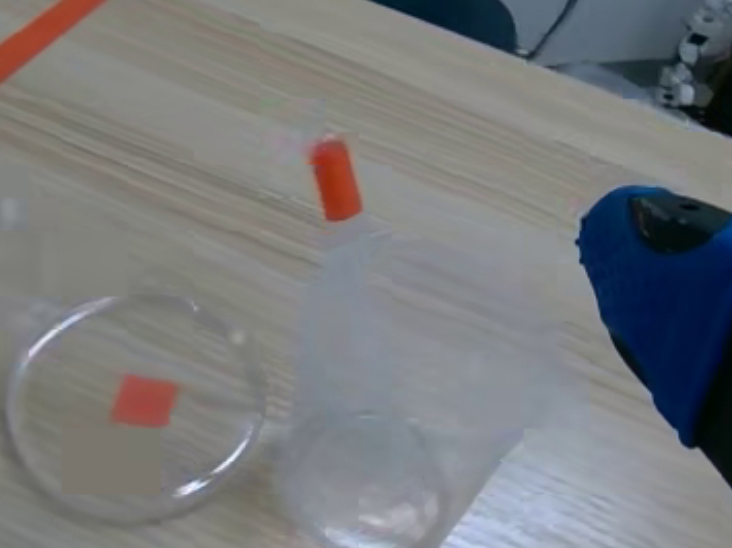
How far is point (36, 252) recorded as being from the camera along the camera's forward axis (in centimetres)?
33.3

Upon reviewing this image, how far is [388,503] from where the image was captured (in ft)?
0.82

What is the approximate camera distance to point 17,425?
28.5cm

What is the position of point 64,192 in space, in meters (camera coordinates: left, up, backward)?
(0.136, 0.037, -0.358)

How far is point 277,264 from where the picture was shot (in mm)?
361

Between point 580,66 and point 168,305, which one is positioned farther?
point 580,66

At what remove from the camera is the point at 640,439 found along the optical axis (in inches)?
13.75

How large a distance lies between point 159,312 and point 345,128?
0.519ft

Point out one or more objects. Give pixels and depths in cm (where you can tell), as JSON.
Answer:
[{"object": "beaker", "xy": [378, 425]}, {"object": "red-capped tube", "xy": [337, 229], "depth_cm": 23.5}]

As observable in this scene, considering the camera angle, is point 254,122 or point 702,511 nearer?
point 702,511

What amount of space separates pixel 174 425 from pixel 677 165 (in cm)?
34.1

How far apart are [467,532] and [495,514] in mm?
15

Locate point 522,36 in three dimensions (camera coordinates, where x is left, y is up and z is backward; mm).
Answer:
(-331, 503, -1677)

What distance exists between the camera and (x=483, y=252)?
15.68 inches

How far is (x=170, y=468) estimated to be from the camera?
28.9 cm

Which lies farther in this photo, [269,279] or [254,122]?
[254,122]

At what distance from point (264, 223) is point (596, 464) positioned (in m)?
0.18

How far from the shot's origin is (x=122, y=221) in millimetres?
355
